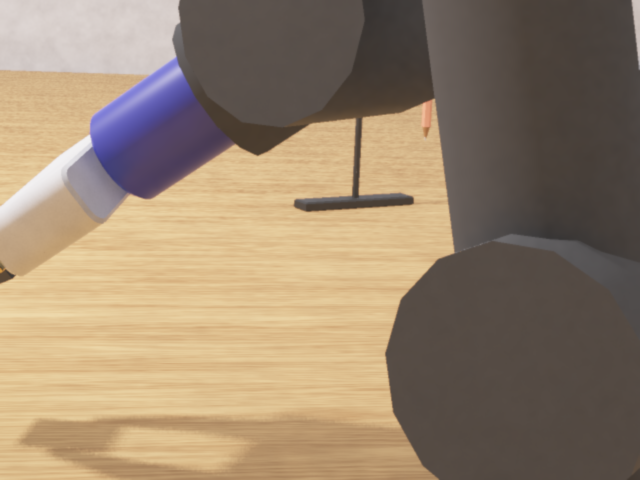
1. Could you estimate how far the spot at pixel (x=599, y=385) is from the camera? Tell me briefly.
Roughly 40.5 cm.
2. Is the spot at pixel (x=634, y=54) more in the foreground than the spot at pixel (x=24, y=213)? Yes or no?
Yes.
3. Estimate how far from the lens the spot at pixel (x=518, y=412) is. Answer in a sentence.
The camera is 42.3 cm from the spot at pixel (x=518, y=412).
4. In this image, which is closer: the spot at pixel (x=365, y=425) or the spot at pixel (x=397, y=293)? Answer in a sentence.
The spot at pixel (x=365, y=425) is in front.
